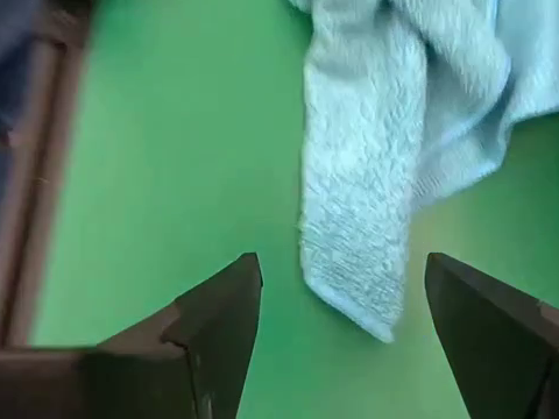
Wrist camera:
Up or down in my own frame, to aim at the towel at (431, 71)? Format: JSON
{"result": "up"}
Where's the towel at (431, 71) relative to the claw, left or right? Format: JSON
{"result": "right"}
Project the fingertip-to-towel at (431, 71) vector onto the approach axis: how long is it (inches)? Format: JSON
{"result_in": 2.9}
